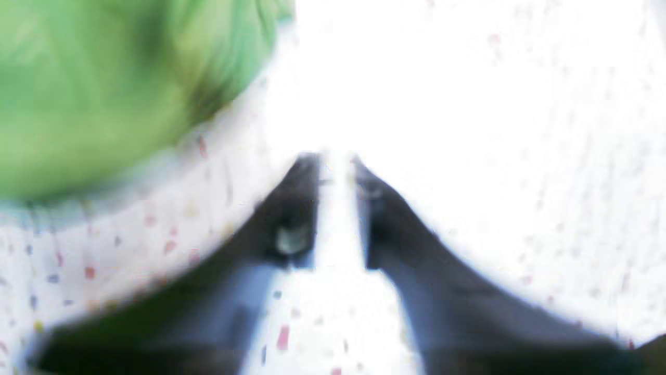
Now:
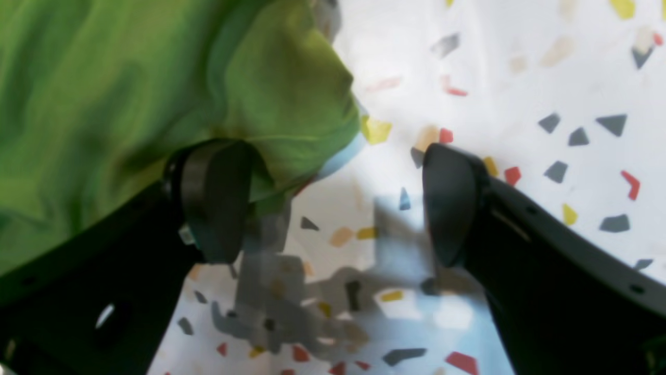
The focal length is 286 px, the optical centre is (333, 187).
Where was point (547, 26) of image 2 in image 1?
[427, 128]
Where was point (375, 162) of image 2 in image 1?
[350, 180]
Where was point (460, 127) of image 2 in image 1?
[391, 167]
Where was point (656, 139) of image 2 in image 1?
[467, 181]
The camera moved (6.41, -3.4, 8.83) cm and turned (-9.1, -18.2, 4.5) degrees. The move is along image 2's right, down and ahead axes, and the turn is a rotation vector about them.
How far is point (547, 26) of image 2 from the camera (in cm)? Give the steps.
Match in image 1: (427, 128)
Lens distortion: small
With the camera's turn undone = (427, 128) rotated by (9.1, 18.2, -4.5) degrees = (545, 49)
Disparity in y = 49 - 26 = 23 px
Pixels from centre = 49 - 187 = -138 px
Depth = (focal length · move down - pixels from centre · move ahead) / disparity = (286 · (-3.4) - (-138) · 8.83) / 23 = (-972.4 - (-1218.54)) / 23 = 246.14 / 23 = 10.7 cm
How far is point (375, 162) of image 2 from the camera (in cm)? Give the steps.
Match in image 1: (350, 180)
Lens distortion: small
With the camera's turn undone = (350, 180) rotated by (9.1, 18.2, -4.5) degrees = (445, 126)
Disparity in x = 445 - 375 = 70 px
Pixels from centre = 445 - 333 = 112 px
Depth = (focal length · move right - pixels from centre · move ahead) / disparity = (286 · 6.41 - 112 · 8.83) / 70 = (1833.26 - 988.96) / 70 = 844.3 / 70 = 12.1 cm
